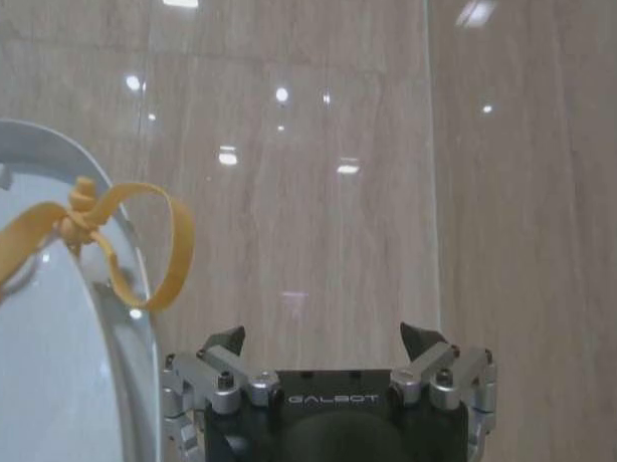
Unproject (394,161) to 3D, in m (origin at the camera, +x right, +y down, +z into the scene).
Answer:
(0.138, -0.084, 0.525)

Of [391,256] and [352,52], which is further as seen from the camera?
[352,52]

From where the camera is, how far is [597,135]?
0.840ft

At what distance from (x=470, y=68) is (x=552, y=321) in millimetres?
270

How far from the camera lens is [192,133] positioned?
1.673 feet

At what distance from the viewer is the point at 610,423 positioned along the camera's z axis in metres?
0.23

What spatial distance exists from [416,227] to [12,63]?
0.66 meters

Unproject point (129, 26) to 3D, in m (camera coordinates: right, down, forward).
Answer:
(-0.293, -0.251, 0.538)

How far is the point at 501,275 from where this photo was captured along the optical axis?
0.36 metres

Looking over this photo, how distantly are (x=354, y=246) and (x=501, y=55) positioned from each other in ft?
0.85

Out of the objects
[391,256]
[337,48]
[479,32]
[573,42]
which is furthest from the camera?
[337,48]

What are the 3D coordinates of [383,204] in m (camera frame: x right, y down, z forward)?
(0.117, -0.031, 0.512)

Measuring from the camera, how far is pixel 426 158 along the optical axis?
530 mm

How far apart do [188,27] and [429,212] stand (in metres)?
0.45

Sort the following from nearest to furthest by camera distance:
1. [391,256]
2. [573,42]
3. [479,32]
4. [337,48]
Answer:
[573,42] → [479,32] → [391,256] → [337,48]

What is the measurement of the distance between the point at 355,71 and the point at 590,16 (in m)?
0.33

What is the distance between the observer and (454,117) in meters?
0.47

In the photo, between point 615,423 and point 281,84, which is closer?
point 615,423

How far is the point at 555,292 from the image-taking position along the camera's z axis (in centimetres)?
28.6

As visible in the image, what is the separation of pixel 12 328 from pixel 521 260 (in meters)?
0.41

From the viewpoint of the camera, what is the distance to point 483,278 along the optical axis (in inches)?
15.34

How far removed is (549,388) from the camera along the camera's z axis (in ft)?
0.94
